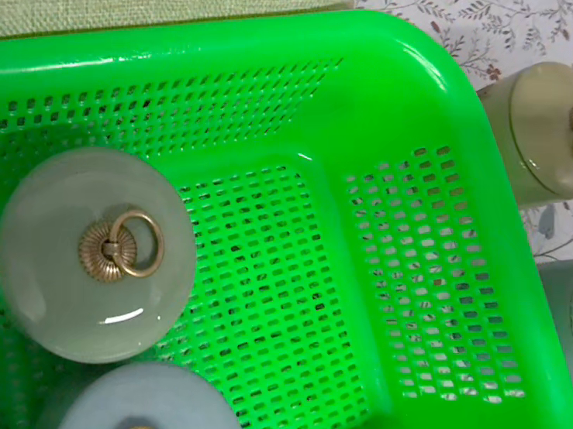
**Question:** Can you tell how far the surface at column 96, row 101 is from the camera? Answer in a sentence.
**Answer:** In camera coordinates, the surface at column 96, row 101 has a depth of 21.1cm.

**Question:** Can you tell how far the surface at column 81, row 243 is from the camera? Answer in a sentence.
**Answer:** In camera coordinates, the surface at column 81, row 243 has a depth of 17.8cm.

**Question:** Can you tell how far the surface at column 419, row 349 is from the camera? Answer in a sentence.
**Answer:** In camera coordinates, the surface at column 419, row 349 has a depth of 33.5cm.

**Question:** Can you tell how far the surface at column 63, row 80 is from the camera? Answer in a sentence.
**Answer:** In camera coordinates, the surface at column 63, row 80 has a depth of 19.0cm.

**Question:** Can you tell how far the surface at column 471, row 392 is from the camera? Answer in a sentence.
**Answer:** In camera coordinates, the surface at column 471, row 392 has a depth of 31.7cm.

